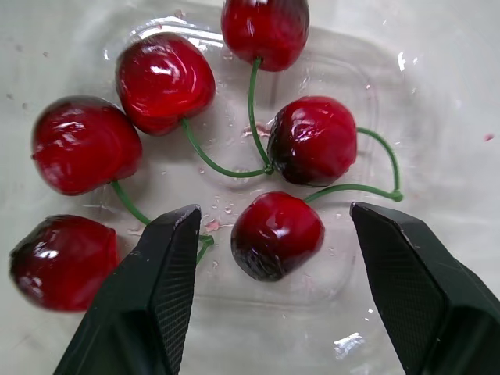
Euclidean distance the round red cherry @ column 278, row 232 to the dark red cherry @ column 313, row 144 - 30 mm
required jaw opening for the dark red cherry @ column 313, row 144 - 29 mm
the round red cherry @ column 278, row 232 width (real) - 30 mm
